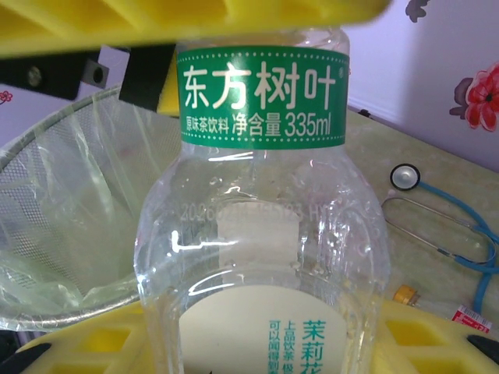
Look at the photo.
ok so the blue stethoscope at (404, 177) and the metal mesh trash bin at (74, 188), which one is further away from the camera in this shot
the blue stethoscope

